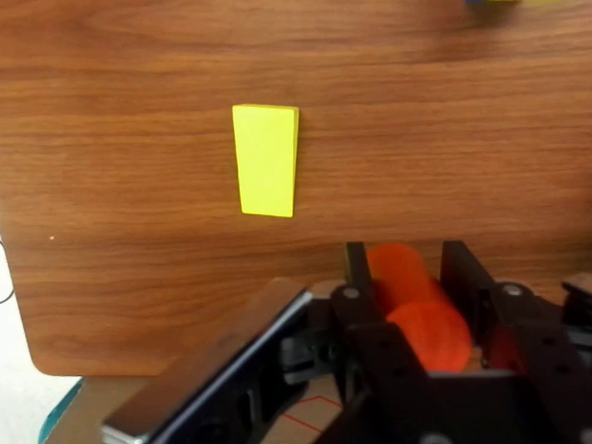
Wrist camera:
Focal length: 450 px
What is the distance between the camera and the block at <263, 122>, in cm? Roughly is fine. 22 centimeters.
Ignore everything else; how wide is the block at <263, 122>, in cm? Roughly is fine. 3 centimeters.
